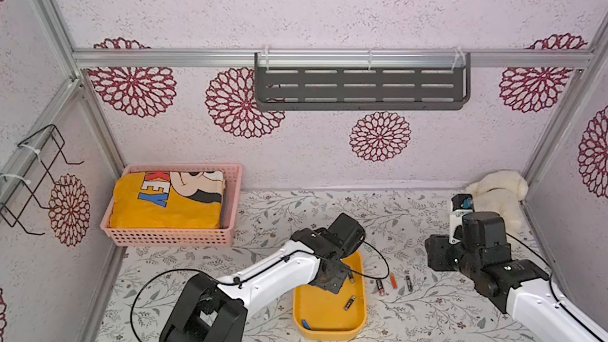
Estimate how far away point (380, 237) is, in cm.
113.4
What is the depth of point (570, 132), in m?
1.079
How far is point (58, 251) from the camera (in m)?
0.945
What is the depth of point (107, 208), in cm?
109.2
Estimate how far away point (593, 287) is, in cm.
99.5
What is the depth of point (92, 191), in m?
1.080
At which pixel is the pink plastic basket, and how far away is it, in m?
(150, 204), 1.092 m
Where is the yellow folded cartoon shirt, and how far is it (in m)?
(193, 199), 1.128 m
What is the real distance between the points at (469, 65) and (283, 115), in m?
0.464
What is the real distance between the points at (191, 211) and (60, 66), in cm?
43.8
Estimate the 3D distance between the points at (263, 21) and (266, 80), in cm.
12.0
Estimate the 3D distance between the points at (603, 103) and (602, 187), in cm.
19.3
